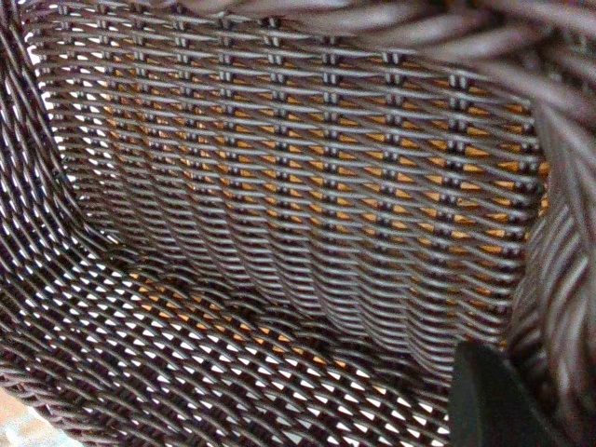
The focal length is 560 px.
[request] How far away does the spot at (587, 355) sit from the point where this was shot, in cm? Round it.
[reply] About 11 cm.
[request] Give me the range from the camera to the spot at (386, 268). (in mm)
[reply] Its depth is about 216 mm.
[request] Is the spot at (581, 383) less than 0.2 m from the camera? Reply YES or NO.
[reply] YES
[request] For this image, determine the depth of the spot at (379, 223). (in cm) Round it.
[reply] Looks like 21 cm.
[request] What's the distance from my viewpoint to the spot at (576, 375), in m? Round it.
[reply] I'd say 0.11 m.
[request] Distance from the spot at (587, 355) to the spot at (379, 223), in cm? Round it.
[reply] Approximately 11 cm.
